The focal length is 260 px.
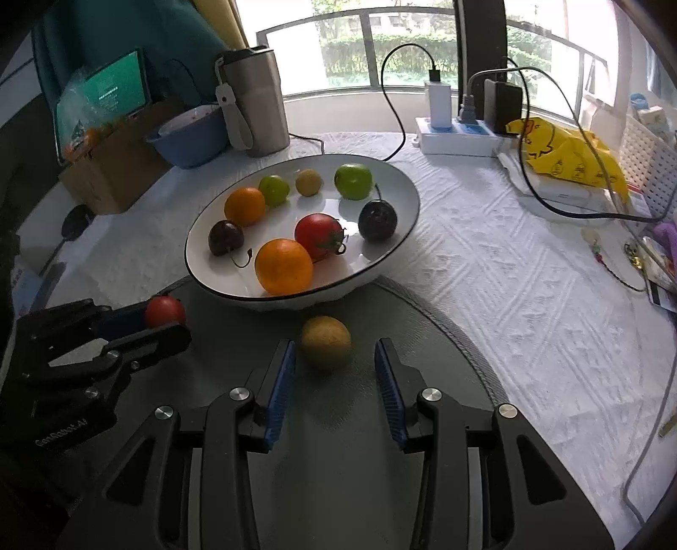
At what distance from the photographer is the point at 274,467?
100 mm

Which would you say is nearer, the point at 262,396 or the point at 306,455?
the point at 262,396

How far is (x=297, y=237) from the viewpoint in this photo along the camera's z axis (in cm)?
16.3

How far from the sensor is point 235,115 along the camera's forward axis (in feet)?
0.896

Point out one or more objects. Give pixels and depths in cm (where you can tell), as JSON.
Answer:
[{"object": "blue bowl", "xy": [190, 135], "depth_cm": 30.2}, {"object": "plate", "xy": [401, 191], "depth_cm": 18.6}, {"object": "white basket", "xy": [651, 165]}, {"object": "yellow bag", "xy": [567, 156]}, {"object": "brown-yellow fruit", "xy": [325, 342], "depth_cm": 11.7}, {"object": "white cloth", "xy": [507, 274], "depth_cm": 14.9}]

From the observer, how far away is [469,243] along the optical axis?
172 mm

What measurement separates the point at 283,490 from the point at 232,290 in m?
0.123

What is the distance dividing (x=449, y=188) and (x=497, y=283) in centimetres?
11.4

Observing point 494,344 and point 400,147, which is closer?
point 494,344

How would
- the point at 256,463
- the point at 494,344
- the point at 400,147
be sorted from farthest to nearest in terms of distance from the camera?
1. the point at 400,147
2. the point at 494,344
3. the point at 256,463

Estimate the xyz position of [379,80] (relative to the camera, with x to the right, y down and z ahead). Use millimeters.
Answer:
(304, -1333, 1387)

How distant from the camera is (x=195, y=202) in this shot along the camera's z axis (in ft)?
0.937

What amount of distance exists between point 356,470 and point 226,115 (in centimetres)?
38.1

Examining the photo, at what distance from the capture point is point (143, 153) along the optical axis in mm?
329

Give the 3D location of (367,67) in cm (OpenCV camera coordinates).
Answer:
(22.0, -140.0, 132.1)

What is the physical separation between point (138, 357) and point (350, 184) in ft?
0.628

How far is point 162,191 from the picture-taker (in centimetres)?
33.8

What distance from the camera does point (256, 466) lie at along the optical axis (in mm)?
101
